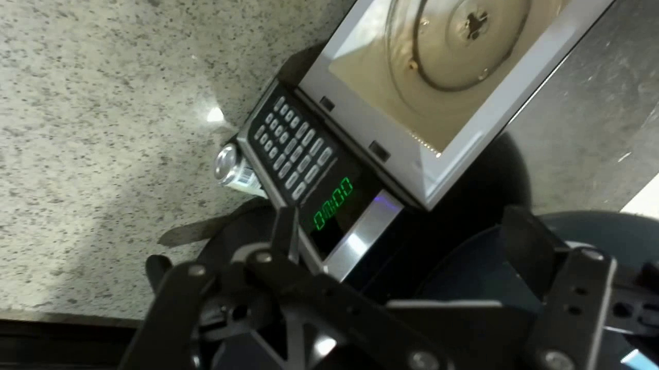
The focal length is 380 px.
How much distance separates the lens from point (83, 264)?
0.482 metres

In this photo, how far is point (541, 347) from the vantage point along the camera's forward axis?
0.073 meters

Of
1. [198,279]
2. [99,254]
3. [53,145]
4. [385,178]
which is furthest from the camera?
[99,254]

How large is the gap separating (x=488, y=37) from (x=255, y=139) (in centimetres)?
33.9

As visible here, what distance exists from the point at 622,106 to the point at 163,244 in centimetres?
53.0

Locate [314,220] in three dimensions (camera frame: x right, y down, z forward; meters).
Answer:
(-0.013, 0.027, 0.295)

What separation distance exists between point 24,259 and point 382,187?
1.464 ft

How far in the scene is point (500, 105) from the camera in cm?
25.6

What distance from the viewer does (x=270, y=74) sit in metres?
0.451

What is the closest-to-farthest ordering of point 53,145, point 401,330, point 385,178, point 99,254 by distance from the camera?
point 401,330, point 385,178, point 53,145, point 99,254

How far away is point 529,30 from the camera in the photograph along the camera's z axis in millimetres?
524

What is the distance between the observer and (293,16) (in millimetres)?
425

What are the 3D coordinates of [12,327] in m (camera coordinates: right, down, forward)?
(-0.405, 0.180, 0.479)

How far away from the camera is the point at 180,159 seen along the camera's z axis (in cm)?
46.2

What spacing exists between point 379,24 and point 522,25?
0.761ft

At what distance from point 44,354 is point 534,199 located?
0.608 meters

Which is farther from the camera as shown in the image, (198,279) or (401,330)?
(198,279)

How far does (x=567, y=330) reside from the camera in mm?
79

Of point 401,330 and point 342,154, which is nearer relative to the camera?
point 401,330

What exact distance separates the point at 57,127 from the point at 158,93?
4.04 inches

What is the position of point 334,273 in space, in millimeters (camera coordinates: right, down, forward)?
(2, 62, 266)

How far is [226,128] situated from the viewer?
465 mm

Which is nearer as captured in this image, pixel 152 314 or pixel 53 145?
pixel 152 314
